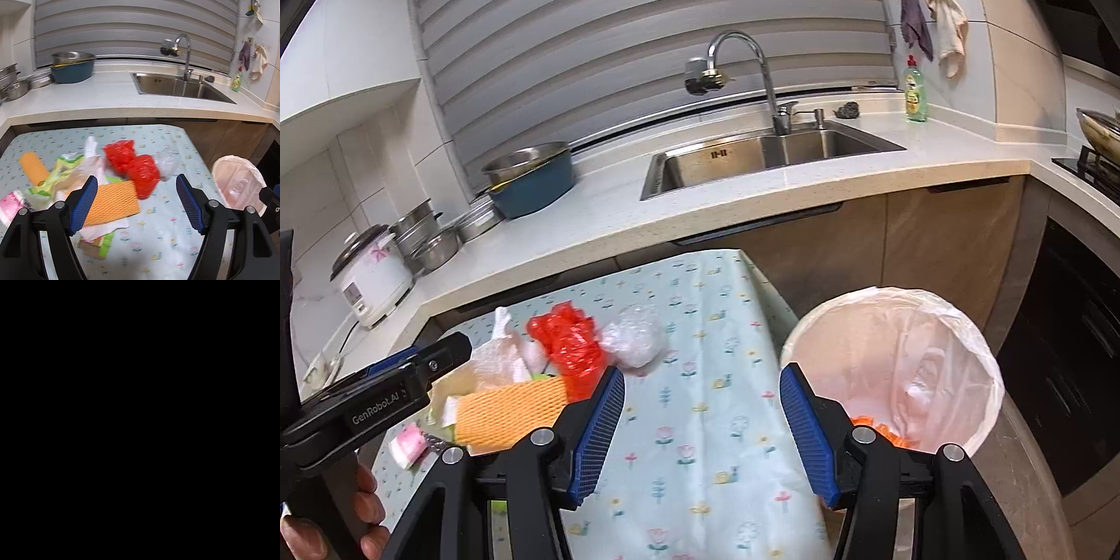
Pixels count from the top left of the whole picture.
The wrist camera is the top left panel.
> The stainless steel sink at 181,85 is less than 2 metres from camera, true? Return a boolean.
True
> Is the crumpled red plastic bag at 135,166 out past 0.15 metres from the camera? Return a boolean.
True
> Depth comparison between the white speckled kitchen counter at 101,99 and the tabletop at 158,252: which is farther?
It would be the white speckled kitchen counter.
